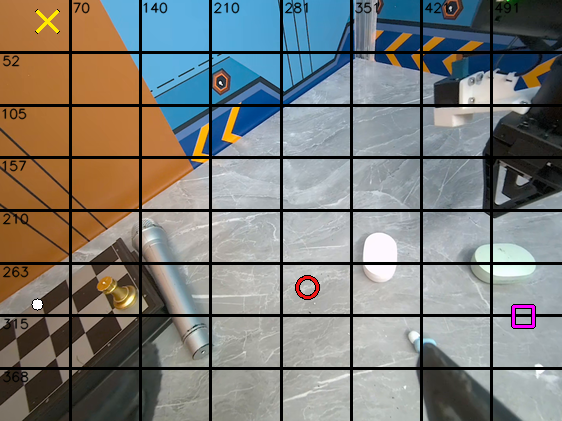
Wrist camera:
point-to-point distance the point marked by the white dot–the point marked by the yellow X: 14.2 inches.
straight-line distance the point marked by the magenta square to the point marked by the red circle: 9.4 inches.
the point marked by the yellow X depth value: 14.1 inches.
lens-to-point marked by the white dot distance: 14.9 inches.
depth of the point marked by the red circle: 13.8 inches.
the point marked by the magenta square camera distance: 11.0 inches.
